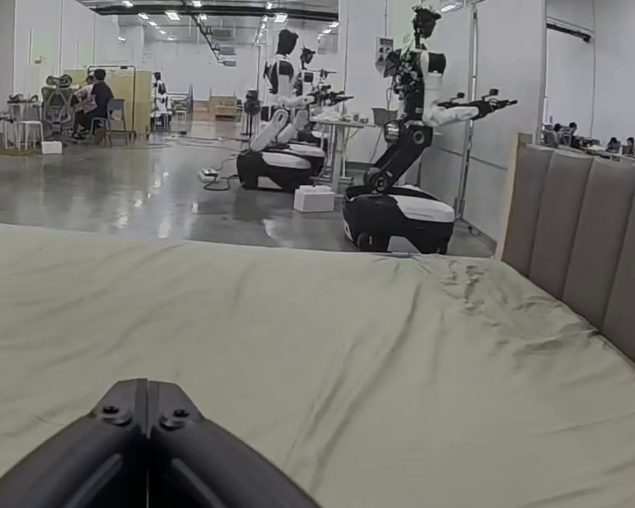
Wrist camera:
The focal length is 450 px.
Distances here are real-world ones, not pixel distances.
The estimated distance from pixel <490, 220> to pixel <445, 146> is 1.05 m.
Pixel <249, 162> and pixel <283, 105> are 0.64 m apart.
Looking at pixel <490, 220> and pixel <343, 326>, what sits nearer the lens is pixel <343, 326>.
Pixel <445, 146> has a depth from the camera of 4.05 m.
The photo places pixel <249, 162> at a depth of 4.20 m.
The z-distance from the camera to pixel <283, 105> is 4.01 m.
